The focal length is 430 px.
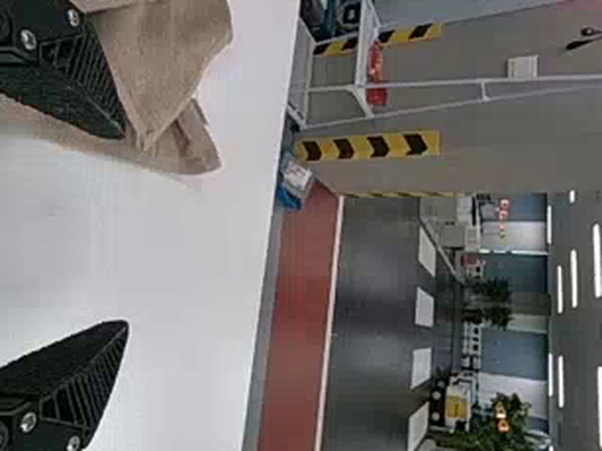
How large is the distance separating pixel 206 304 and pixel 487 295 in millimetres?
15624

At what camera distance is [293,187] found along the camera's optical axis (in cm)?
222.6

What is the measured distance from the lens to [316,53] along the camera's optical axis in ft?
8.32

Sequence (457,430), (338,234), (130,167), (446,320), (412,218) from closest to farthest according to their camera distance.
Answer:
(130,167) → (338,234) → (412,218) → (457,430) → (446,320)

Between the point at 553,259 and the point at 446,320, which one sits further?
the point at 553,259

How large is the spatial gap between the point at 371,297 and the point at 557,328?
398.66 inches

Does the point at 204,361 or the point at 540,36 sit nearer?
the point at 204,361

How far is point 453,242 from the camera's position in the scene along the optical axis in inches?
334.80

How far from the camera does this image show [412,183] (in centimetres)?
264.9

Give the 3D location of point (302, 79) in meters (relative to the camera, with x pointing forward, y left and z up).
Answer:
(2.404, -0.008, 0.825)

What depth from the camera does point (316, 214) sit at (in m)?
2.81

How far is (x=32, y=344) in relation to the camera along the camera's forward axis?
0.890 ft

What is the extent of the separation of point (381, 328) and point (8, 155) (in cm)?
454.0

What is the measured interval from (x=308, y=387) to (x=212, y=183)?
8.321ft

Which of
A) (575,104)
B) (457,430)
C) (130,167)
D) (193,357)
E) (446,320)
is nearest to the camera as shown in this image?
(130,167)

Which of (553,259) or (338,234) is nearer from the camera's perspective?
(338,234)

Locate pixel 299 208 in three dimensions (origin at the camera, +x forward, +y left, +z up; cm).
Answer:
(233.0, 1.4, 9.1)

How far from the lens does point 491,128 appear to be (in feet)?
6.62

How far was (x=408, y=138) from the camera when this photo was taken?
217.9 cm

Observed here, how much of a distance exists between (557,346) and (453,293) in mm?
3149

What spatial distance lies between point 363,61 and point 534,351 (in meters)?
14.71

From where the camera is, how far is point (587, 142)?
1.91 m

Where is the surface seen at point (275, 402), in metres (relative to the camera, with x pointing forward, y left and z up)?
(2.301, 0.141, -0.965)
